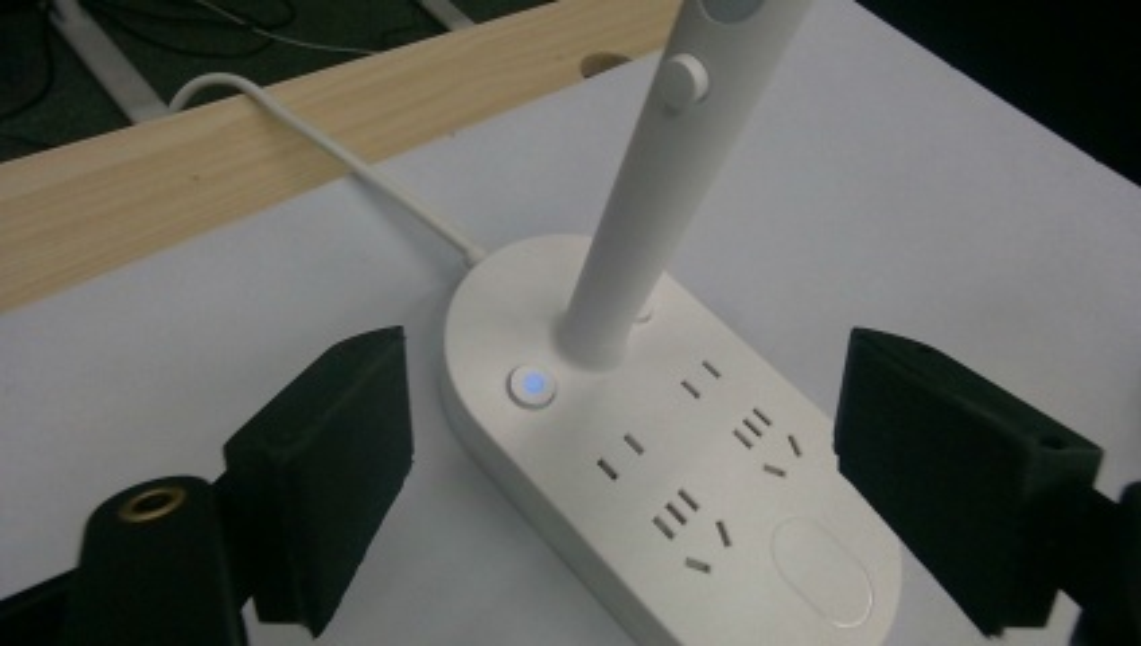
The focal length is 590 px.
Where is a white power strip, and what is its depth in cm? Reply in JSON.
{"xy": [668, 475], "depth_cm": 18.6}
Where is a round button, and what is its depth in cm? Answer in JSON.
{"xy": [534, 386], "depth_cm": 19.1}
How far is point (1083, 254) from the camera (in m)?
0.354
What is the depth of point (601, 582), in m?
0.179
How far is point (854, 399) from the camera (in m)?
0.092
